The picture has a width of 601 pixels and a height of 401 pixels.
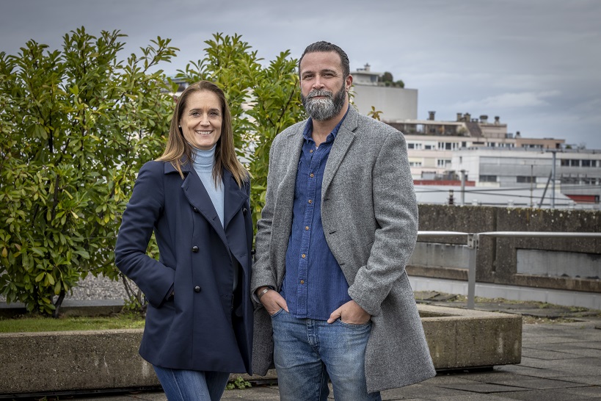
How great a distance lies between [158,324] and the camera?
3793 mm

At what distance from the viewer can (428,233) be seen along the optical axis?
9.02 meters

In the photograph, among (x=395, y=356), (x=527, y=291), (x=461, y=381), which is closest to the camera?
(x=395, y=356)

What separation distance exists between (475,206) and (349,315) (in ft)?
39.5

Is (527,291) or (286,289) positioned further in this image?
(527,291)

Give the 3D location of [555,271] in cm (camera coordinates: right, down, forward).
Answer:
(373, 104, 1380)

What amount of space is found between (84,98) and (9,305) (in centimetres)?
178

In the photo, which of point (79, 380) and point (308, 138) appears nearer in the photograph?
point (308, 138)

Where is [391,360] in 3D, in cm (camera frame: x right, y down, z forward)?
(37, 65, 383)

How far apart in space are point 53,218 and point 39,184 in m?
0.35

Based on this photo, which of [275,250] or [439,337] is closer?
[275,250]

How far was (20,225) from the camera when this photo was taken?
272 inches

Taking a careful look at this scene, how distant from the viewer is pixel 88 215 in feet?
24.0

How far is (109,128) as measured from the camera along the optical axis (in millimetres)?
7422

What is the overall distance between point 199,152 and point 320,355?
1.00m

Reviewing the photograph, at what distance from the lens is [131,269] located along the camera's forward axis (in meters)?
3.75

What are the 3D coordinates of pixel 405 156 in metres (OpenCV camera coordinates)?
(0.44, -0.18, 3.90)

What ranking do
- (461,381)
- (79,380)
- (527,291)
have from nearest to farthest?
1. (79,380)
2. (461,381)
3. (527,291)

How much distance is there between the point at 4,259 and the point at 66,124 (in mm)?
1148

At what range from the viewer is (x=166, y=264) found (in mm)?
3814

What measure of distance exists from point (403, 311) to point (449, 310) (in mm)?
4368

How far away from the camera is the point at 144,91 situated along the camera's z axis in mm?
7770

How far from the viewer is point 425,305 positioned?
8555mm
